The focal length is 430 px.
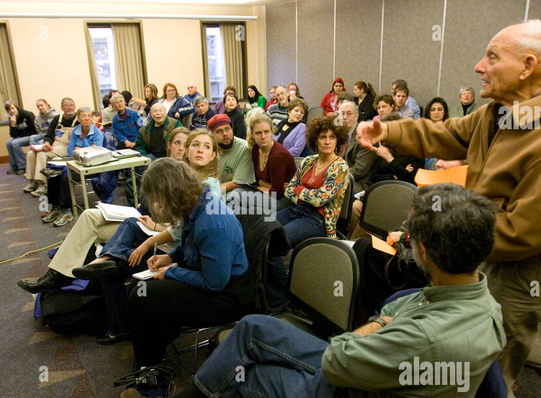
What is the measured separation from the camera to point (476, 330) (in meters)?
1.13

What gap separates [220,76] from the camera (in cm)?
1112

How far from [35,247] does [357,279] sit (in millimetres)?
3590

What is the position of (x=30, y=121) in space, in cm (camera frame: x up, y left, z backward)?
(140, 437, -774)

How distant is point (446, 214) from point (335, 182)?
179 centimetres

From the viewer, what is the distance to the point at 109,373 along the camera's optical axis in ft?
7.55

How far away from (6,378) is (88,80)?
807 cm

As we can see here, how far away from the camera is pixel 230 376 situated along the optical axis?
1407mm

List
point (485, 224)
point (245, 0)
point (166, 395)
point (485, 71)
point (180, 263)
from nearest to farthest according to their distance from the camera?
point (485, 224) < point (485, 71) < point (166, 395) < point (180, 263) < point (245, 0)

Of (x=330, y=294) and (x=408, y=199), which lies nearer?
(x=330, y=294)

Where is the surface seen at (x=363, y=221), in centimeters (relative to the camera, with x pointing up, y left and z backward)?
(-16, -63, -300)

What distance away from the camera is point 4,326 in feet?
9.09

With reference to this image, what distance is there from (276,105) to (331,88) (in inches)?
66.6

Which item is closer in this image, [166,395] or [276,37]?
[166,395]

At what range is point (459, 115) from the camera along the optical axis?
6407mm

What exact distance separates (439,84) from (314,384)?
662cm

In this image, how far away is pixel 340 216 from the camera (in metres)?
3.12

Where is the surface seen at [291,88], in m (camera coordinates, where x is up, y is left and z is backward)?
(2.00, -0.36, -8.18)

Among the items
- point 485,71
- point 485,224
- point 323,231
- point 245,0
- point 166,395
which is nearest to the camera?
point 485,224

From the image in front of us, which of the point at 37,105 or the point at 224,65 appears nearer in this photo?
the point at 37,105

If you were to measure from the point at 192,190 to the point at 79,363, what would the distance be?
1313 mm

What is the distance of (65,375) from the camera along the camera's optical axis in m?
2.29

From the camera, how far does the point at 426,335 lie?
1091mm
